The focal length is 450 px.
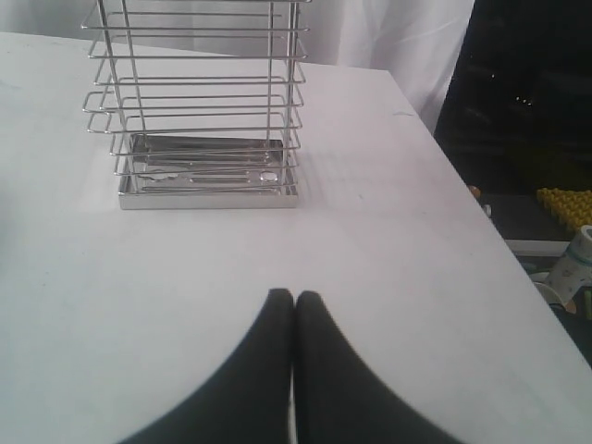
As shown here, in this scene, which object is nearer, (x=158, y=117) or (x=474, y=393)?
(x=474, y=393)

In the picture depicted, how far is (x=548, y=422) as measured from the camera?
269 millimetres

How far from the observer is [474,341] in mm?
310

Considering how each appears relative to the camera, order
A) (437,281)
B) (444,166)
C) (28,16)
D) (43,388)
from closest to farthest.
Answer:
(43,388) < (437,281) < (444,166) < (28,16)

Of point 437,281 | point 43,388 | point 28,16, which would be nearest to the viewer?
point 43,388

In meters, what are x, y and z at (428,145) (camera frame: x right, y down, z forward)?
(0.152, -0.063, 0.518)

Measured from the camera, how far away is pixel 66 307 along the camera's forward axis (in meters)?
0.300

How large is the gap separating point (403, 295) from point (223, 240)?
145mm

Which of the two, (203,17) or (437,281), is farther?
(203,17)

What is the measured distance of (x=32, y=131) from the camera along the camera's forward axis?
1.482ft

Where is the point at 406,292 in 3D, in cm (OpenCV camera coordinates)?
(8.3, 6.8, 33.9)

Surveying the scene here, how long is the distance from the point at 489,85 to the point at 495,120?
13.2cm

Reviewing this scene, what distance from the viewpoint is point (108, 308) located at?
0.993 feet

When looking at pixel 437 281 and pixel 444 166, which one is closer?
pixel 437 281

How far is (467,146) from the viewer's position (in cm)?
157.7

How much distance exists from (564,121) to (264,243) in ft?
4.993

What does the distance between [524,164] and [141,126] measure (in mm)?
1527

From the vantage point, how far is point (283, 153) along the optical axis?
0.411 metres

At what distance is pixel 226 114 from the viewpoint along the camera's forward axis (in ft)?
1.708

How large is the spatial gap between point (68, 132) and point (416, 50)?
1.674 feet

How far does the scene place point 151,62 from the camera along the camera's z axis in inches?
23.99

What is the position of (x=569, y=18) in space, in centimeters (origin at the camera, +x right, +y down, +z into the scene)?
(79.9, -53.3, 133.7)

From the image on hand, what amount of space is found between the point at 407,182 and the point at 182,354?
0.902 feet
